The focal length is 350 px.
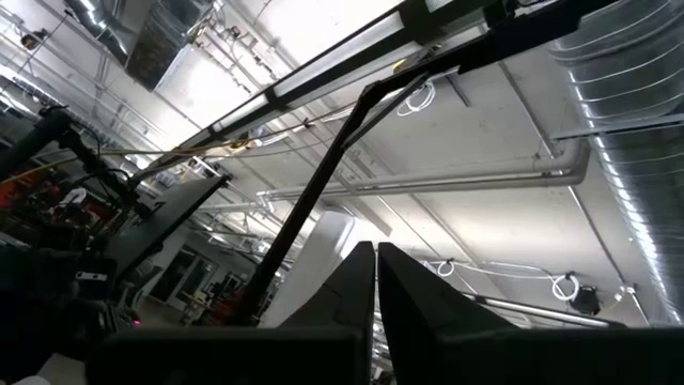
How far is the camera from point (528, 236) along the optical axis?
3322 millimetres

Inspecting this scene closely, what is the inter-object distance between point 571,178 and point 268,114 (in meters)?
2.317

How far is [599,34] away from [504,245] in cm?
271.7

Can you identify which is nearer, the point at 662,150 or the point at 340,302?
the point at 340,302

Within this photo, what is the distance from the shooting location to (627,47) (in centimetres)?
122.7

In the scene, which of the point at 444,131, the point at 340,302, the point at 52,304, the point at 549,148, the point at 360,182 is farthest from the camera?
the point at 360,182

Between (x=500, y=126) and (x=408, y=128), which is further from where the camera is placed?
(x=408, y=128)

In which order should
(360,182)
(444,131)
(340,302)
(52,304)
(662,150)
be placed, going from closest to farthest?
1. (340,302)
2. (52,304)
3. (662,150)
4. (444,131)
5. (360,182)

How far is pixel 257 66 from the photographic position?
350.1cm

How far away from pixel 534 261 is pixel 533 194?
1.035m

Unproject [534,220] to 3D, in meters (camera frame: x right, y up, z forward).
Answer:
(1.722, -0.229, 3.121)

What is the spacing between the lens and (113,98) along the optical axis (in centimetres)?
499.6

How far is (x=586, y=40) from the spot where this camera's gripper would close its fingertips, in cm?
156.4

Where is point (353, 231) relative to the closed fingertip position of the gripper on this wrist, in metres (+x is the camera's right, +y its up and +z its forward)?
(0.105, -0.483, 4.748)

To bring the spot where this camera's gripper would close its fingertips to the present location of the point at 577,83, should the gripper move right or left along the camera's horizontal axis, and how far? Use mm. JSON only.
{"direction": "right", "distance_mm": 954}

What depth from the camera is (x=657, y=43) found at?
3.875ft

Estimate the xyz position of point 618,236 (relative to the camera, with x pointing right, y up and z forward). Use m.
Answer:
(2.239, -0.338, 2.805)

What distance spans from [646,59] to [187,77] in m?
4.169

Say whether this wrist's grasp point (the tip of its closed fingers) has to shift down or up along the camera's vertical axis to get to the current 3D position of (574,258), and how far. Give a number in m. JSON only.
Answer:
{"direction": "down", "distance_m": 0.569}

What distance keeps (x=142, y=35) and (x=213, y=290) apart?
3255 mm

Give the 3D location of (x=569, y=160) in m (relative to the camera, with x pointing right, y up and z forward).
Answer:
(1.467, 0.227, 2.247)

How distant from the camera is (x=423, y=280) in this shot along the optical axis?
0.254 ft

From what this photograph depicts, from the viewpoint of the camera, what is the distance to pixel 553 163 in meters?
2.334

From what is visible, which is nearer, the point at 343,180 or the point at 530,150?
the point at 530,150

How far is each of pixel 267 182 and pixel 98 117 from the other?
295.3cm

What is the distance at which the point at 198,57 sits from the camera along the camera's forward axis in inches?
145.40

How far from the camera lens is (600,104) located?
1.435m
